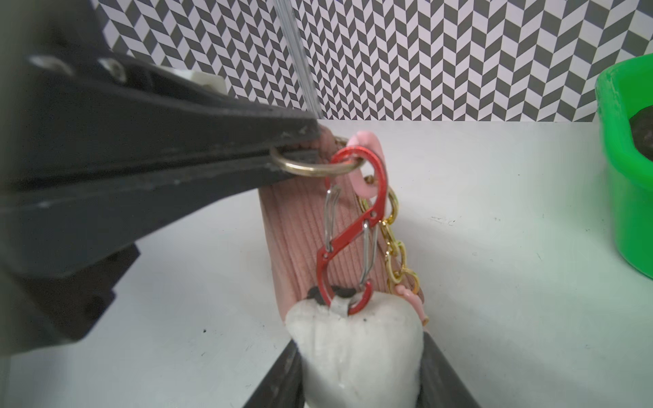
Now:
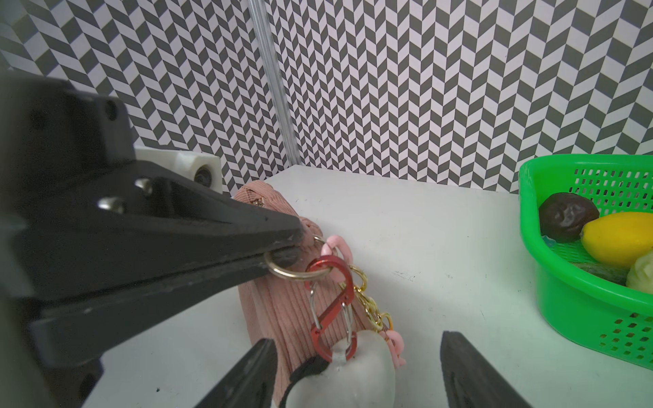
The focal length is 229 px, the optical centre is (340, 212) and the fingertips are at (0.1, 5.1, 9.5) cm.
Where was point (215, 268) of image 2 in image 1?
[209, 166]
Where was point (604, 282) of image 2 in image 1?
out of view
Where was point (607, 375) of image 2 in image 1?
out of view
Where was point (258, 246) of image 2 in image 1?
[262, 139]
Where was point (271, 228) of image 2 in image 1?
[275, 115]
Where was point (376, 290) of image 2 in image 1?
[407, 235]
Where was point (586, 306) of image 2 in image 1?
out of view
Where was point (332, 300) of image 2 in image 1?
[352, 220]
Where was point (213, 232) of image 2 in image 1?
[196, 109]
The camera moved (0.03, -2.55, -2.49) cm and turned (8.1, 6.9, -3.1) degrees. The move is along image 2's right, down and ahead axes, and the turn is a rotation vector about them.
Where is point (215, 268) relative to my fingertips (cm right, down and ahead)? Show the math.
In image 1: (209, 166)
Lens distortion: small
Corrected for the turn = (209, 166) rotated by (-8.1, -6.9, 3.1) degrees = (175, 189)
Shift in y = 189 − 268 = -79 px
Pixels from centre = 189 − 212 = -23 px
Depth = (focal length × move down − pixels from centre × move ahead) / shift = (229 × (-2.55) − (-23) × (-2.49)) / (-79) = (-583.95 − 57.27) / (-79) = -641.22 / (-79) = 8.1 cm
Right of the camera = (x − centre x) × depth / focal length = (215 − 340) × 8.1 / 229 = -4.4 cm
Down from the camera = (y − centre y) × depth / focal length = (268 − 212) × 8.1 / 229 = 2.0 cm
Offset = (right, down, depth) − fingertips = (-4.4, 2.0, 8.1) − (0.1, 5.1, 9.5) = (-4.5, -3.1, -1.4) cm
Between the fingers? no
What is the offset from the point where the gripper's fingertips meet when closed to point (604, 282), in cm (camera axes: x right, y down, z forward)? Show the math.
In image 1: out of view, so can't triangulate
Estimated depth ≈ 15.3 cm
Right of the camera ≈ 17.8 cm
Down from the camera ≈ 4.4 cm
Offset = (right, down, depth) − fingertips = (17.8, 4.4, 15.3) − (0.1, 5.1, 9.5) = (17.7, -0.7, 5.8) cm
Between the fingers? no
